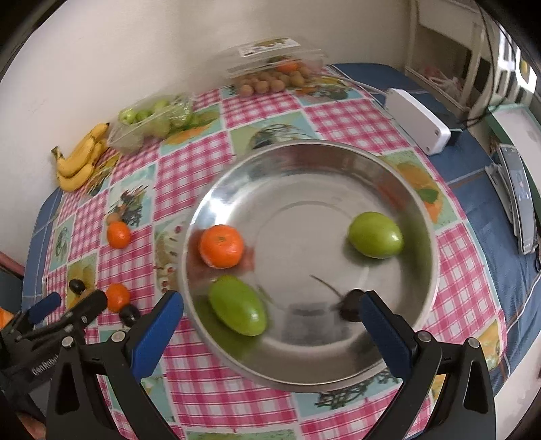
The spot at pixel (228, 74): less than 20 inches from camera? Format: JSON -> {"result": true}
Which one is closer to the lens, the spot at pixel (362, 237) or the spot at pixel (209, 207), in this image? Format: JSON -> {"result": "spot at pixel (362, 237)"}
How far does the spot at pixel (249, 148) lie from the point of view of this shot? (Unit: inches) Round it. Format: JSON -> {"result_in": 10}
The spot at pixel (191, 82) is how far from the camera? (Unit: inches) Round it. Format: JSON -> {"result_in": 14}
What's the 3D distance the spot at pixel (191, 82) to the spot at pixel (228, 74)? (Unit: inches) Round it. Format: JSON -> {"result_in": 6}
